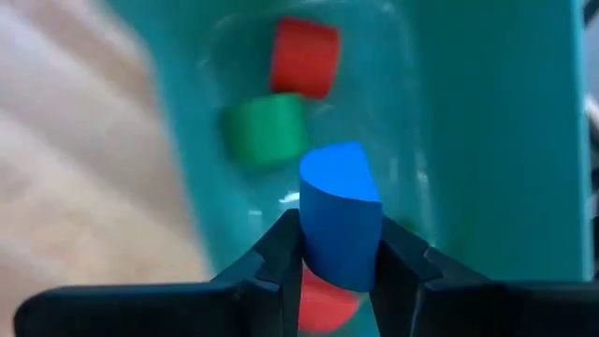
Is the red block at (303,56) nearer the camera than the small blue rounded wooden block at (341,225), or is it the reverse?
small blue rounded wooden block

If I'm looking through this camera, how far away is the green block at (265,129)? I need it in centimeters. Number only.
15.4

How wide is the red block at (303,56), for grasping purposes? I need it in centimeters. Number only.
3.3

